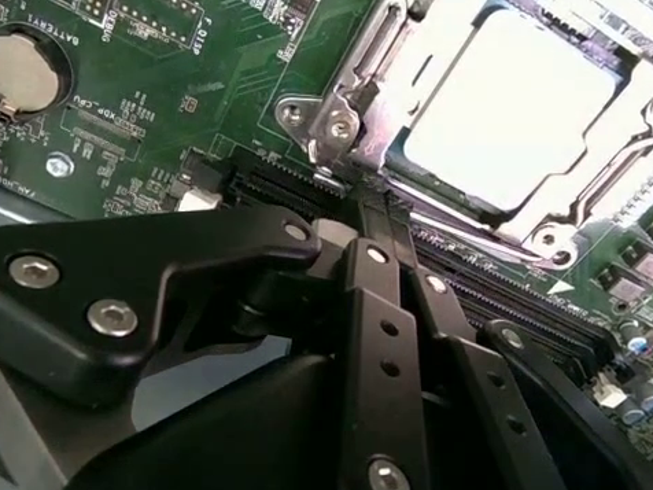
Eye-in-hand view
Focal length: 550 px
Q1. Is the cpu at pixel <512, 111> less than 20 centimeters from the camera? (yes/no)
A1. yes

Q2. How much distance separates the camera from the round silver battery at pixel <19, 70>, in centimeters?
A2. 13.7 centimeters

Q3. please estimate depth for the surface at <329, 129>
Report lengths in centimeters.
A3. 14.3 centimeters

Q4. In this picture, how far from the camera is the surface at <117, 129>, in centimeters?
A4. 15.1 centimeters

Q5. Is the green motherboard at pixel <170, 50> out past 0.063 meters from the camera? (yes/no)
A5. yes

